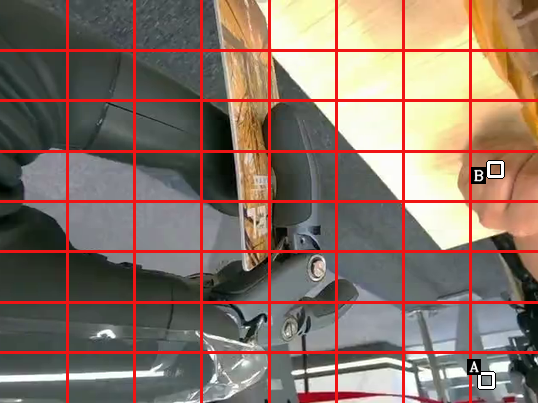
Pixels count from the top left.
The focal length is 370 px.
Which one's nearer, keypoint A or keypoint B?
keypoint B
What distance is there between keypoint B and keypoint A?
about 301 cm
